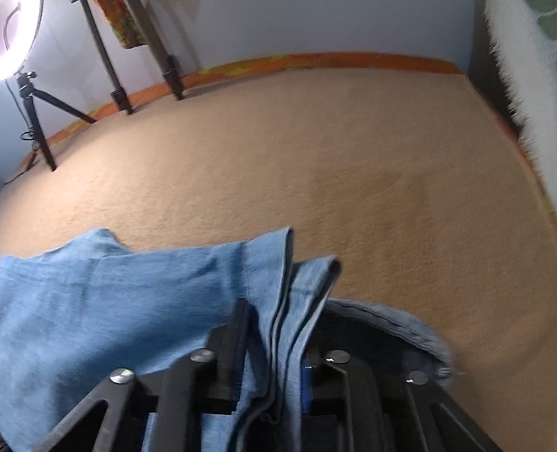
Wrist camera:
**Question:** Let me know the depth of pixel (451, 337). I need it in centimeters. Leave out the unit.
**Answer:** 15.2

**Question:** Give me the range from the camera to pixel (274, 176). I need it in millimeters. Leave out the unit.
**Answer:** 252

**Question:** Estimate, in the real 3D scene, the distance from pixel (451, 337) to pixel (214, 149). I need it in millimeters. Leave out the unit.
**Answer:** 293

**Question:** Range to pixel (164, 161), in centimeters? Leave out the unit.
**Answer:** 28.7

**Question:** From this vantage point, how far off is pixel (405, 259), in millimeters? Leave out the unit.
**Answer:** 192

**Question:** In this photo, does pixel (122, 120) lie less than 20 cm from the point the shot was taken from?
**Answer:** No

